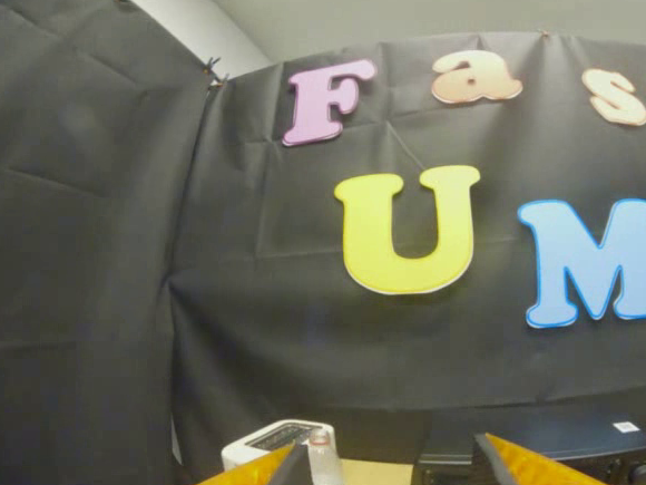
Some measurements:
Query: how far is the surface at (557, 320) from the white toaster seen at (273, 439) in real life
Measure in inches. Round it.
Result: 25in
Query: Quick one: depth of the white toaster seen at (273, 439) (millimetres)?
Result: 538mm
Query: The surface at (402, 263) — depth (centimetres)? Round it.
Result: 79cm
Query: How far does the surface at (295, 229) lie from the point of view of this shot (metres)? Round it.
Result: 0.93m
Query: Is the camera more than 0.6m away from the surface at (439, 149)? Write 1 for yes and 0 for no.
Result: 1
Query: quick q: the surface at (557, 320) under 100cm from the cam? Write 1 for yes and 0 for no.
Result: 1
